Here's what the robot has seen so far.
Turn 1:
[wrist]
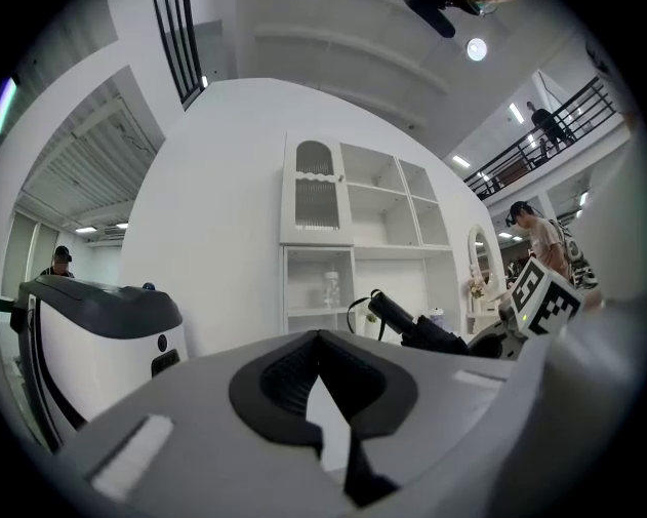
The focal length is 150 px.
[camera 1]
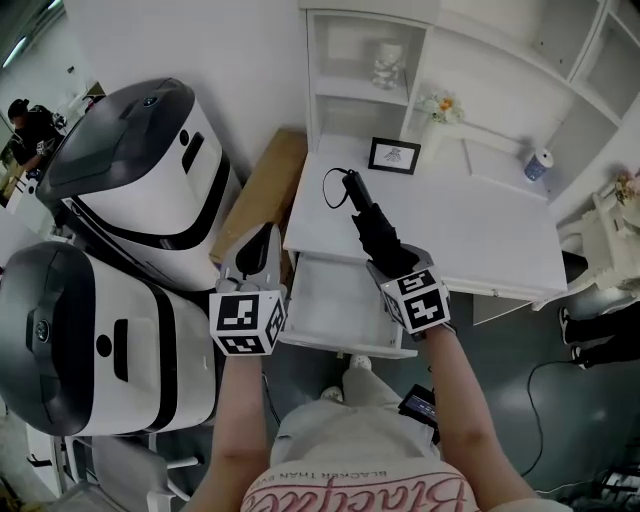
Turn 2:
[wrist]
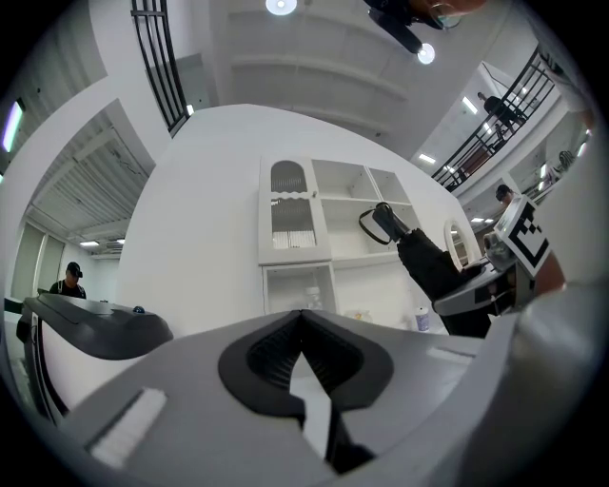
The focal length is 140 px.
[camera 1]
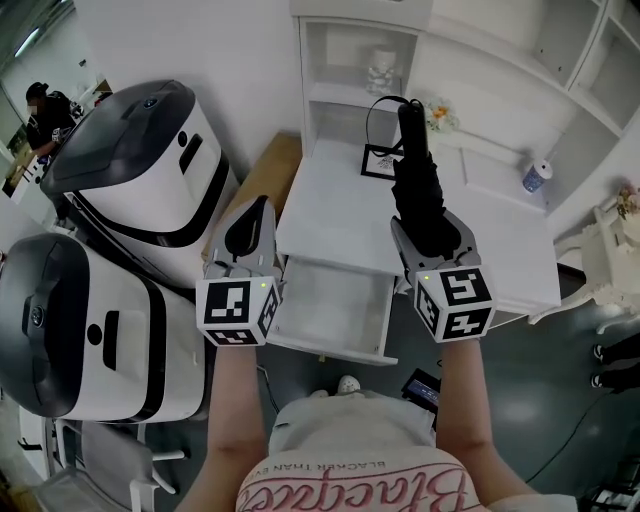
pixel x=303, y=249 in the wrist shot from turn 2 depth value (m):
0.58
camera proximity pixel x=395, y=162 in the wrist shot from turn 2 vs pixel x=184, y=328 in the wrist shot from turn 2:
pixel x=184, y=328 in the wrist shot from turn 2
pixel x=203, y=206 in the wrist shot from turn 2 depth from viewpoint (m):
0.86
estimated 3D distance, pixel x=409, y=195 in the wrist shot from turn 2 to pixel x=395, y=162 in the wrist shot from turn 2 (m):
0.58
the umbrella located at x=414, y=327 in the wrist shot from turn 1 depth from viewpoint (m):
0.18
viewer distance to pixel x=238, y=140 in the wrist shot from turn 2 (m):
1.18
